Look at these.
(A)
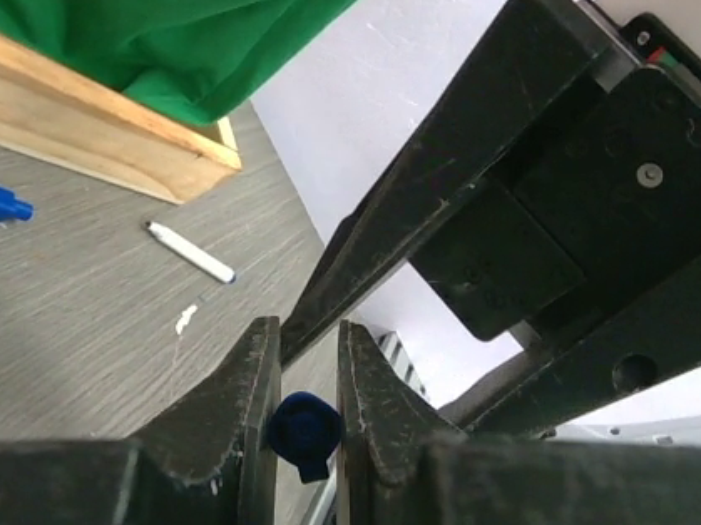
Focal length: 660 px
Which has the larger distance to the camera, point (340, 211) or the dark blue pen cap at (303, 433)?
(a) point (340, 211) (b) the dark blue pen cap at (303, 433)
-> (a)
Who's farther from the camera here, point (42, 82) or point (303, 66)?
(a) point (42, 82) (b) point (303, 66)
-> (b)
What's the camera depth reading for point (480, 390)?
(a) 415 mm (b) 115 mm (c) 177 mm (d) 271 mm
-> (c)
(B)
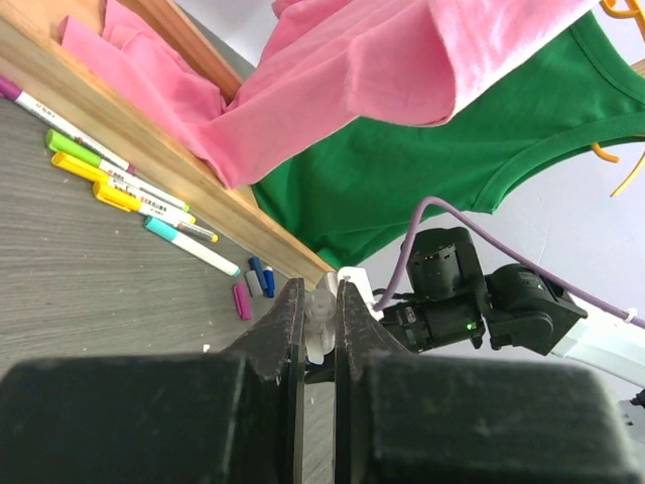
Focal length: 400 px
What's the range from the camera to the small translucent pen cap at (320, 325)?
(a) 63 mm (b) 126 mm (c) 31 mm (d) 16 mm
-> (b)
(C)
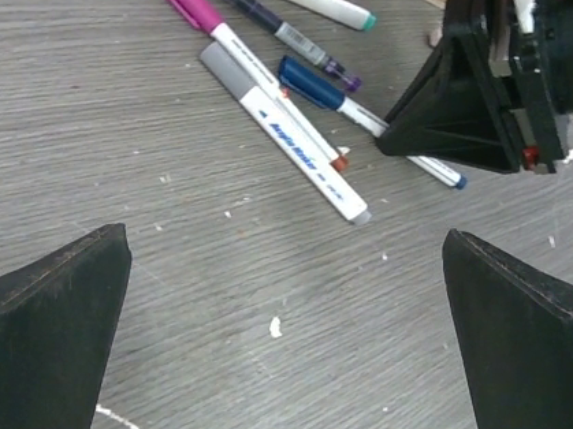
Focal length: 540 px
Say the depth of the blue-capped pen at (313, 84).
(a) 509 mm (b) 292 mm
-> (b)
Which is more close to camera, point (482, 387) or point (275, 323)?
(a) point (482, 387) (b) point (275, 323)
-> (a)
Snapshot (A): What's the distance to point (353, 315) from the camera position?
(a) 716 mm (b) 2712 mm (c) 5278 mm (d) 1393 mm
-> (a)
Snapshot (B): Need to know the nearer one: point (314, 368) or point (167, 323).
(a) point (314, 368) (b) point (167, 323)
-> (b)
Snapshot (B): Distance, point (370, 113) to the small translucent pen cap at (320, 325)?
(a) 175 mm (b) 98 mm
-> (a)
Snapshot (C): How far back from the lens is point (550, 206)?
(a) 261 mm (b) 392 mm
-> (b)
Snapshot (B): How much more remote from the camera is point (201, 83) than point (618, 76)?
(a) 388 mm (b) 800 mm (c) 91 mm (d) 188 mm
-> (c)
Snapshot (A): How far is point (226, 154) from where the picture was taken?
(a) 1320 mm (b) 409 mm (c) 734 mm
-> (b)
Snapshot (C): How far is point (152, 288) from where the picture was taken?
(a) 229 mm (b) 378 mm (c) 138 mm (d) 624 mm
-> (a)
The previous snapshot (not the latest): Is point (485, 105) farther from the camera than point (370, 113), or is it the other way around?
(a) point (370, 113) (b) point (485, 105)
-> (b)
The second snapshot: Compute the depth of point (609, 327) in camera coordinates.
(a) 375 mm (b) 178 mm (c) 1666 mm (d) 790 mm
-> (a)
